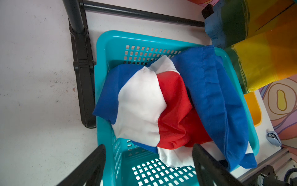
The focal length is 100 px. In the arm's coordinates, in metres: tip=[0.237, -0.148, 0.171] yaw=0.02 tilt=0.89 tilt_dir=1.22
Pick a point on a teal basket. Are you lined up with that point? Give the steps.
Teal basket: pixel (112, 41)
Going straight down, the gripper lands at: (130, 142)
Error right in the picture ≈ -0.043 m
Error up in the picture ≈ 0.154 m
Picture right, in the arm's axes = (cos(yaw), sin(yaw)) = (cos(0.02), sin(0.02)) = (1.000, 0.020)
Picture up, in the arm's axes = (-sin(yaw), cos(yaw)) = (-0.020, 1.000)
Move = error right × picture right + error up × picture up = -0.043 × (1.000, 0.020) + 0.154 × (-0.020, 1.000) = (-0.046, 0.153) m
Target = tip + move = (0.237, -0.148) + (-0.046, 0.153) = (0.191, 0.005) m
Length of the move = √((-0.046)² + 0.153²) = 0.160 m
Lined up (within 0.02 m)? 0.160 ≥ 0.02, so no
